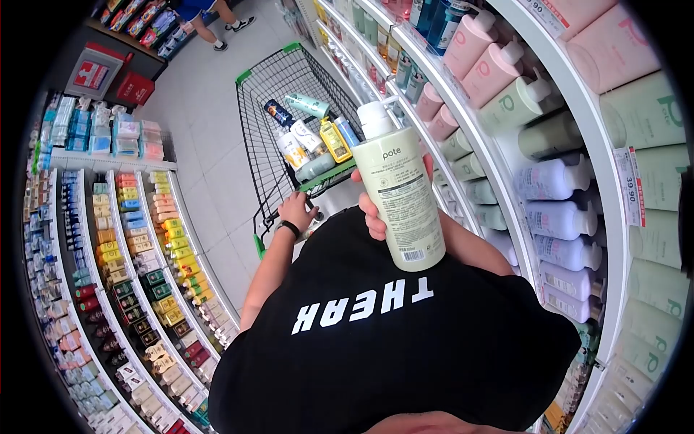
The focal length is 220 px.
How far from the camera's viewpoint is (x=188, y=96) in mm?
1522

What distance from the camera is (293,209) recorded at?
61.3 cm

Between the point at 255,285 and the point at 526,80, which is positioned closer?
the point at 526,80

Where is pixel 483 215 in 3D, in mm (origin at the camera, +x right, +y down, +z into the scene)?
(418, -22, 650)

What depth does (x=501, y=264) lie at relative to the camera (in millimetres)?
359

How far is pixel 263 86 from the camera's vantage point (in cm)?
92.3

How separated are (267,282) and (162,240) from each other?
5.473ft

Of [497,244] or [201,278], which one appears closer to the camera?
[497,244]

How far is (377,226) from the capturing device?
27.4 cm

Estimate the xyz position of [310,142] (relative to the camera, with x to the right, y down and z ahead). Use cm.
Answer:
(-23.1, -39.0, 102.6)

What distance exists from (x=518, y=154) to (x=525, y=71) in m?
0.227

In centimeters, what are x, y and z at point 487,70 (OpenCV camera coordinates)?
(23.7, -27.7, 28.2)

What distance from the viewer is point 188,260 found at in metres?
1.411

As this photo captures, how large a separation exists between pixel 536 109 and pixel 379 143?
308 millimetres

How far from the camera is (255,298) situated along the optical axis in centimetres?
42.1

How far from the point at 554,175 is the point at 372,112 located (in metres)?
0.354

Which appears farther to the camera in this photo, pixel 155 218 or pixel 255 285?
pixel 155 218

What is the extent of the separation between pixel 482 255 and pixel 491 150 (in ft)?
0.842

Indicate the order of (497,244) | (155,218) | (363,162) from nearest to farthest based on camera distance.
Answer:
(363,162), (497,244), (155,218)

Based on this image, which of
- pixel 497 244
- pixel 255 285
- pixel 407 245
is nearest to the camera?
pixel 407 245

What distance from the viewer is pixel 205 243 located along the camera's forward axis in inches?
64.78

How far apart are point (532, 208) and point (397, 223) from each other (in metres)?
0.372

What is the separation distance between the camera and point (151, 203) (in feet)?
4.191
